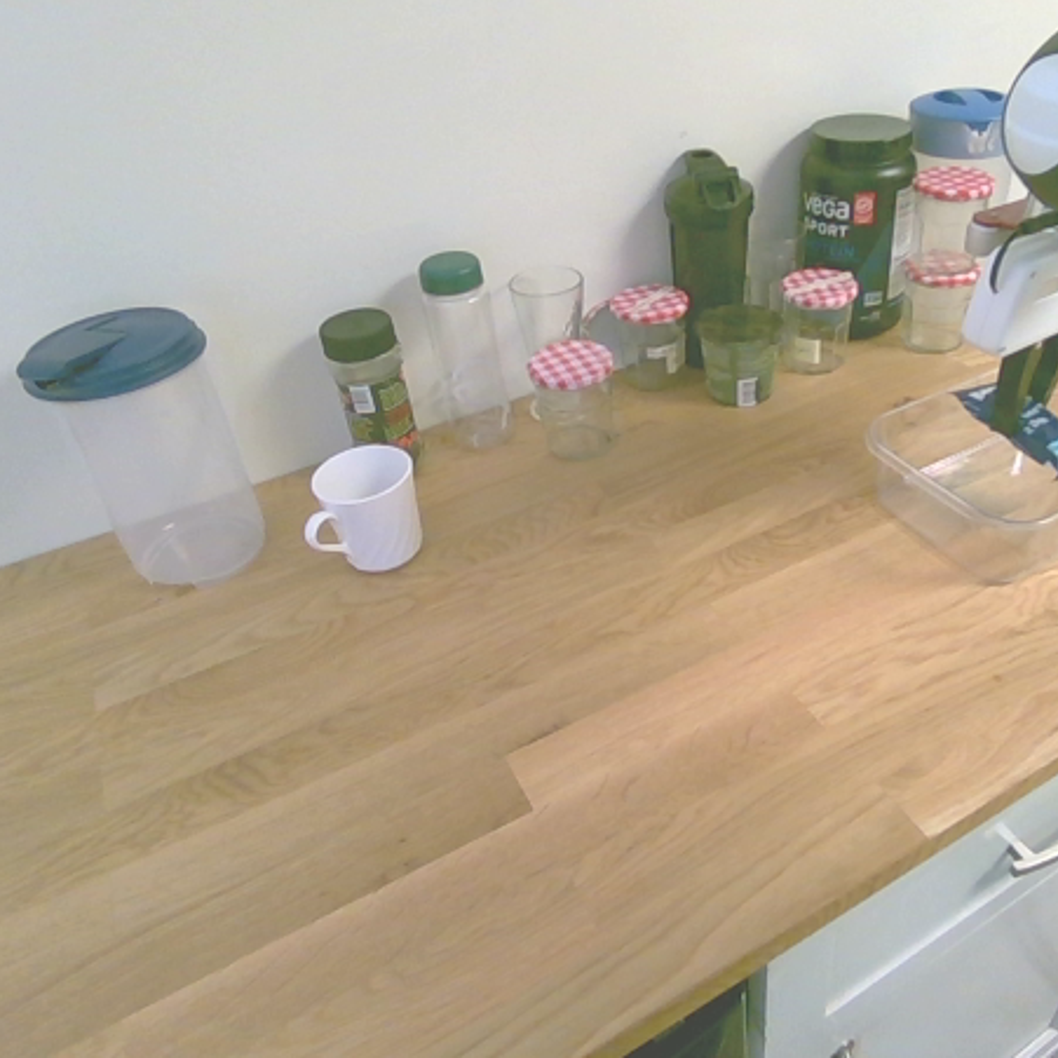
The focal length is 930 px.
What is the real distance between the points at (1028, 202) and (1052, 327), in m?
0.092
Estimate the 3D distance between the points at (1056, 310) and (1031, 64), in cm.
20.6
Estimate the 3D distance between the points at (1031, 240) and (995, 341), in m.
0.071
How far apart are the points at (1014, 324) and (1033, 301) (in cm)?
2.2
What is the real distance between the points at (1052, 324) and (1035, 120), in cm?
20.5
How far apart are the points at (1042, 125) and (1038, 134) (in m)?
0.006
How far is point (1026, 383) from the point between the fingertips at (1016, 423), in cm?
6.0
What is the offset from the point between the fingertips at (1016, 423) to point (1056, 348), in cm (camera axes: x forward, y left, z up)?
-3.9, -1.6, 5.7
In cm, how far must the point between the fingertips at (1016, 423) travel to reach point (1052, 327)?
11.0
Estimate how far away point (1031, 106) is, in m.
0.524
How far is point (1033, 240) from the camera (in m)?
0.641
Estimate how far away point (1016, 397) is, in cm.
74.1
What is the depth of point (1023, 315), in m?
0.655
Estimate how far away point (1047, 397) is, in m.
0.764
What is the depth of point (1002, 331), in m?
0.650
